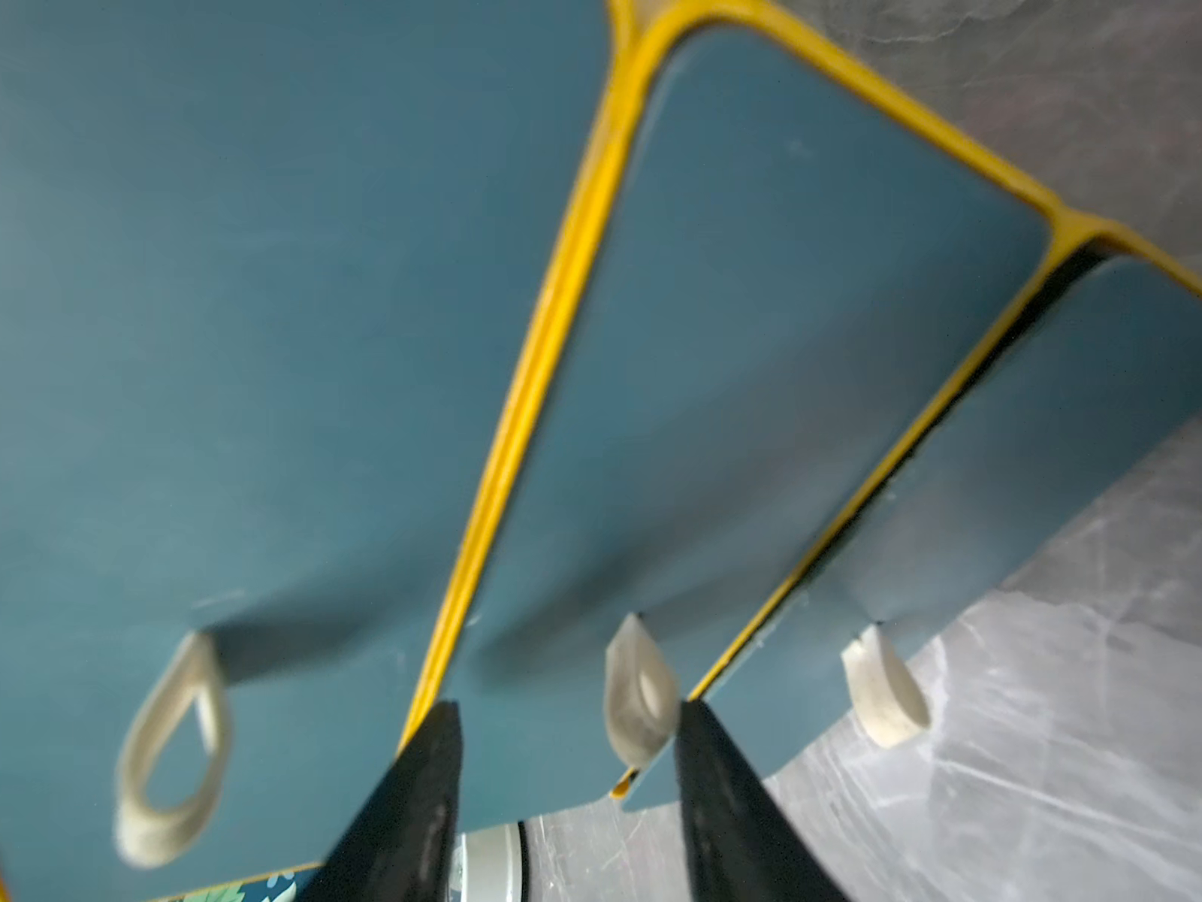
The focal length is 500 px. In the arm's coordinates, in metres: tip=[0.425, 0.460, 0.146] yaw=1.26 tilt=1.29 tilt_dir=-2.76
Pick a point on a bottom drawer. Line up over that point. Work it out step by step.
Bottom drawer: pixel (886, 687)
Where the gripper would land: (966, 705)
Error right in the picture ≈ 0.012 m (measured in the arm's xy plane; from this camera angle, the point appears left of the landing spot)
Error up in the picture ≈ 0.006 m
Picture right, in the arm's axes = (cos(yaw), sin(yaw)) = (cos(1.26), sin(1.26)) = (0.306, 0.952)
Picture up, in the arm's axes = (-sin(yaw), cos(yaw)) = (-0.952, 0.306)
Move = error right × picture right + error up × picture up = 0.012 × (0.306, 0.952) + 0.006 × (-0.952, 0.306) = (-0.002, 0.013) m
Goal = tip + move = (0.425, 0.460) + (-0.002, 0.013) = (0.423, 0.473) m
Length of the move = √((-0.002)² + 0.013²) = 0.013 m
Lined up to begin with (within 0.02 m)? 0.013 < 0.02, so yes
